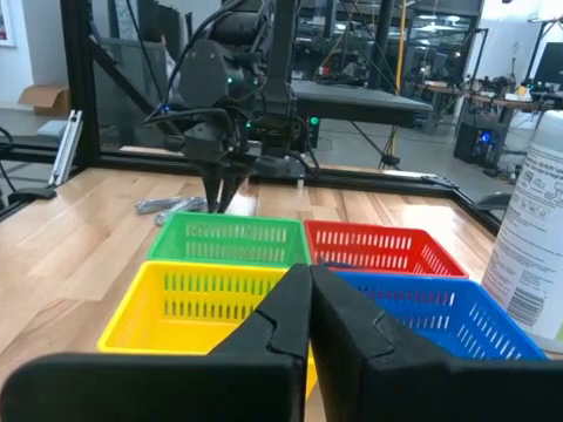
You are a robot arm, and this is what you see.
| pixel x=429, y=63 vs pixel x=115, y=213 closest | Pixel x=115, y=213. |
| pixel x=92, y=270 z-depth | 16.3 inches. |
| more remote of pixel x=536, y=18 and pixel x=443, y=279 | Pixel x=536, y=18. |
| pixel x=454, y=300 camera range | 14.0 inches. |
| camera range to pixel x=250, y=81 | 19.5 inches. |
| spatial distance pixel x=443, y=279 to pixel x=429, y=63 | 175.2 inches. |
